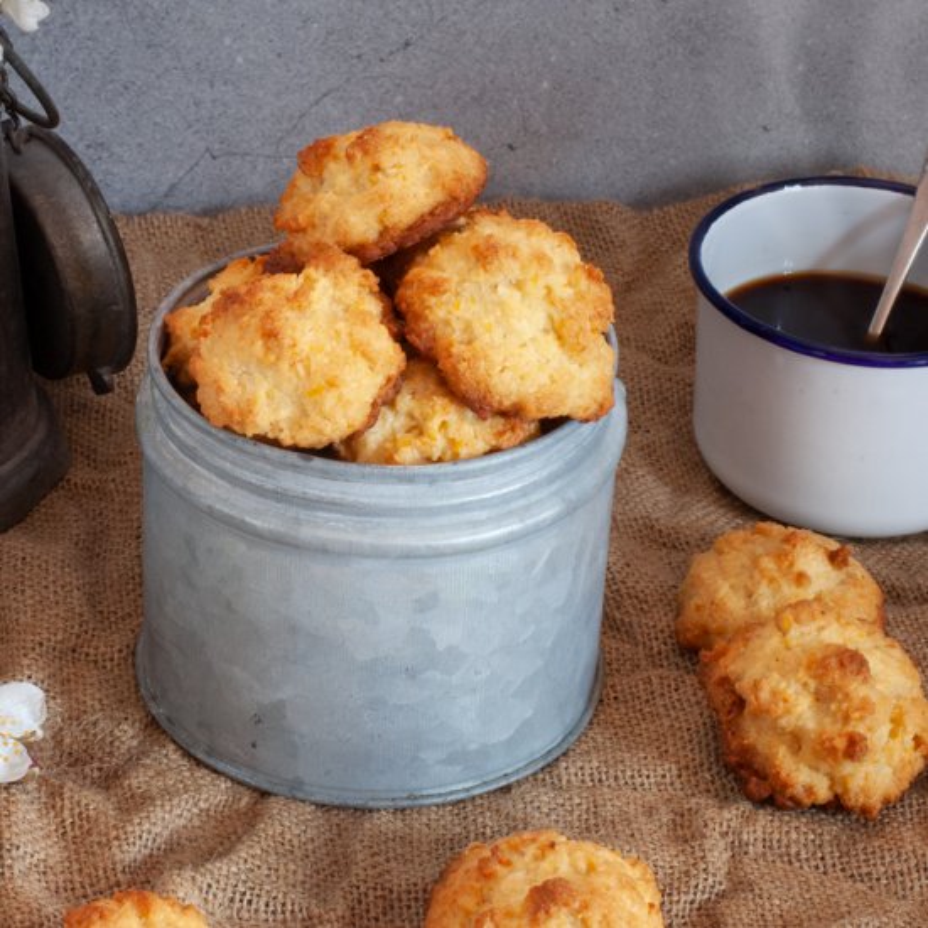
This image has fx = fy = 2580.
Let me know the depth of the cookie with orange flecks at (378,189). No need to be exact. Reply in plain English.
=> In camera coordinates, the cookie with orange flecks at (378,189) has a depth of 24 inches.
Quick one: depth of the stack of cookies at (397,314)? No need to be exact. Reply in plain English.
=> From the viewpoint of this photo, the stack of cookies at (397,314) is 24 inches away.
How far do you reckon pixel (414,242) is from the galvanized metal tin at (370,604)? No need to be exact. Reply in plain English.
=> Between pixel (414,242) and the galvanized metal tin at (370,604), the distance is 3 inches.
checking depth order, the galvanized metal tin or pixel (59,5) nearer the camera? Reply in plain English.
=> Of the two, the galvanized metal tin and pixel (59,5), the one nearest the camera is the galvanized metal tin.
